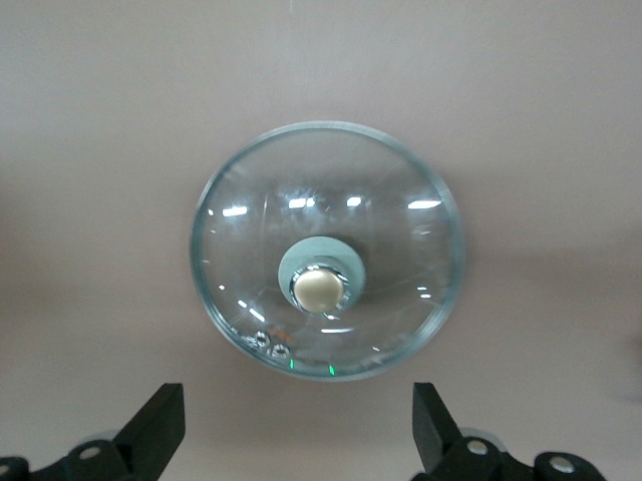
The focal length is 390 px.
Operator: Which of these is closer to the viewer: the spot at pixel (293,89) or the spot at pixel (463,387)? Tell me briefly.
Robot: The spot at pixel (293,89), I think.
